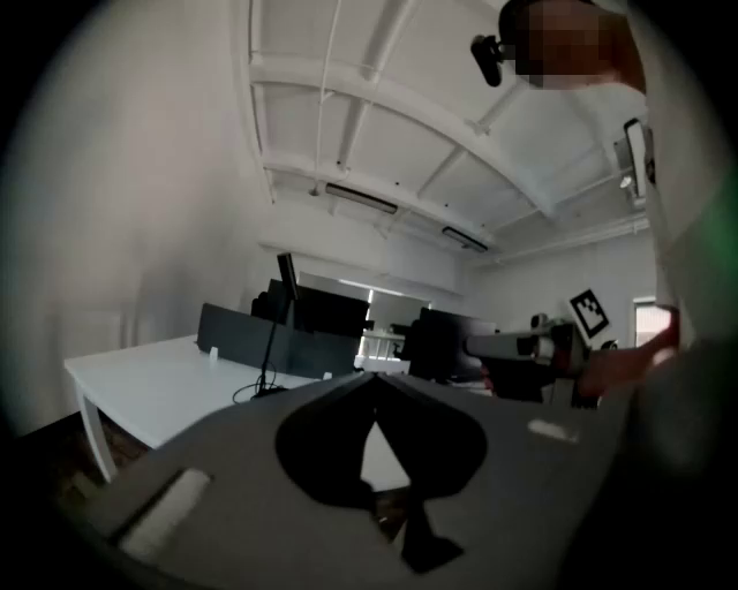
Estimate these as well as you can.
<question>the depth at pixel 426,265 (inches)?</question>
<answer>About 174.9 inches</answer>
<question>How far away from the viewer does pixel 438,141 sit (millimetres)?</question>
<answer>About 1905 millimetres</answer>
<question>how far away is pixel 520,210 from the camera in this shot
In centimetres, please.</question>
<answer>About 264.9 centimetres</answer>
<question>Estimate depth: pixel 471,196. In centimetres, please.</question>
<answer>About 275.9 centimetres</answer>
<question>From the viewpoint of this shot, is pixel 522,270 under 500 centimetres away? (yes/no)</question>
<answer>Yes</answer>
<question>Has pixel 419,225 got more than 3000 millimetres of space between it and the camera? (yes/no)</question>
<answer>Yes</answer>
